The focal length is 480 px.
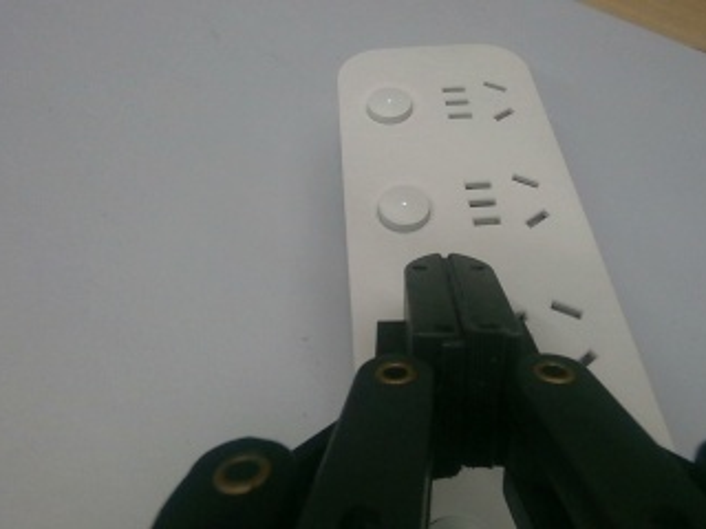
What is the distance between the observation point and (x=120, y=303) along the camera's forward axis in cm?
15.6

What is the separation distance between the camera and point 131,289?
0.158 metres

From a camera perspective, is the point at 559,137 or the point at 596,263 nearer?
the point at 596,263

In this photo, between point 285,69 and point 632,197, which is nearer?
point 632,197

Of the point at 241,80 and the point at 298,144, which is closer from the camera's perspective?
the point at 298,144

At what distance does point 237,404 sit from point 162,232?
68 millimetres

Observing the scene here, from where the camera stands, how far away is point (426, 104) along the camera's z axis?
5.92 inches

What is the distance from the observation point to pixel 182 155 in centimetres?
18.9

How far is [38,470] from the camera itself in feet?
0.430

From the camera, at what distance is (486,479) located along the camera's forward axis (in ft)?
0.265

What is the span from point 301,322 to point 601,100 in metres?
0.156

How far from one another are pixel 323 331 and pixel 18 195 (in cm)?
12.5

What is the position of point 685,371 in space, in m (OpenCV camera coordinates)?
(0.099, 0.032, 0.134)

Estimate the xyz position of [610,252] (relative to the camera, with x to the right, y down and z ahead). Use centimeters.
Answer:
(8.8, -0.4, 15.6)

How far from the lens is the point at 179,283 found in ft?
0.520

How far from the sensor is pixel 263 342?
0.146m

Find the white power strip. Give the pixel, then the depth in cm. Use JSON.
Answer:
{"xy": [455, 188], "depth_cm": 13.2}

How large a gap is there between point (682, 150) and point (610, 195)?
0.135ft
